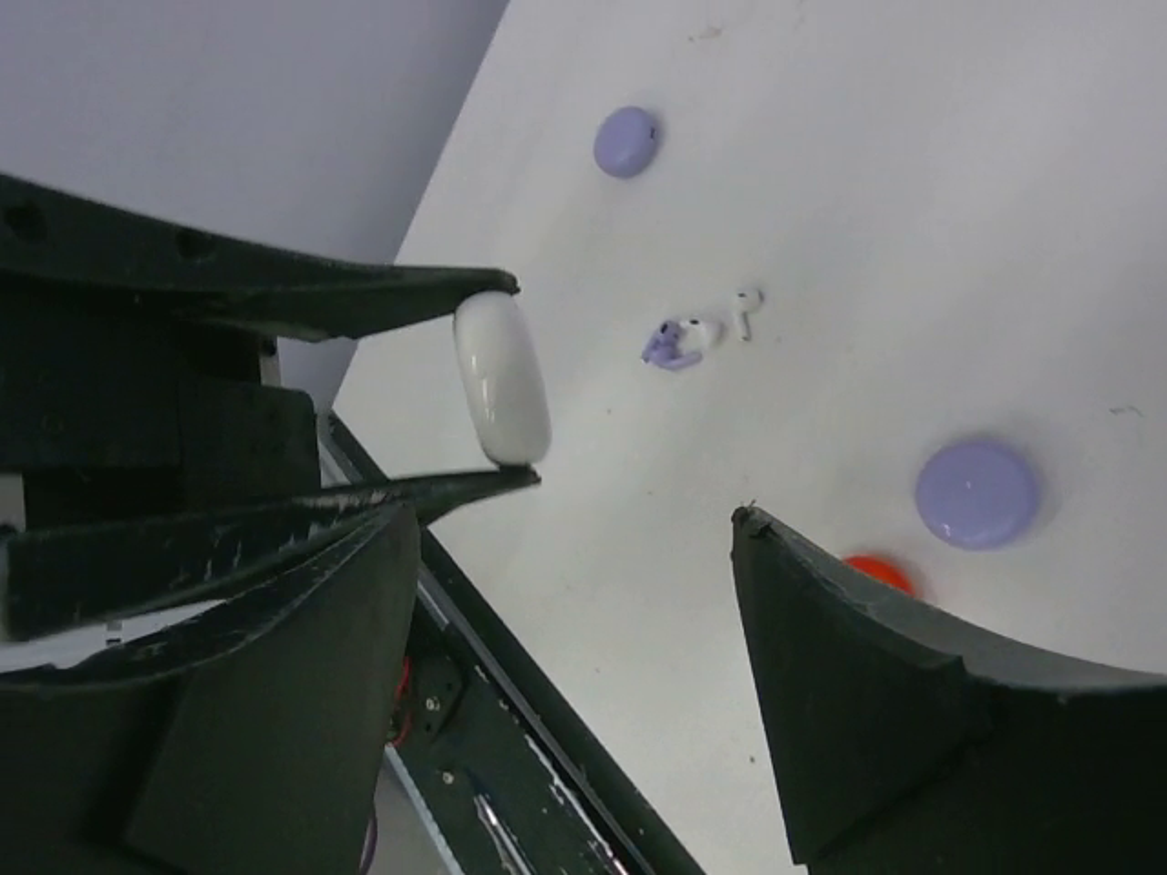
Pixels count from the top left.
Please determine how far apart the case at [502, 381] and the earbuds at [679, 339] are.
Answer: Around 29.3 centimetres, point to point.
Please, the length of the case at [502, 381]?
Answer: 4.5 centimetres, roughly.
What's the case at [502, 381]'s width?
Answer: About 2.0 centimetres.
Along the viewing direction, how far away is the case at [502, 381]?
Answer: The depth is 17.6 centimetres.
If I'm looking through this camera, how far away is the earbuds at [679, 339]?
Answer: 45.3 centimetres, roughly.
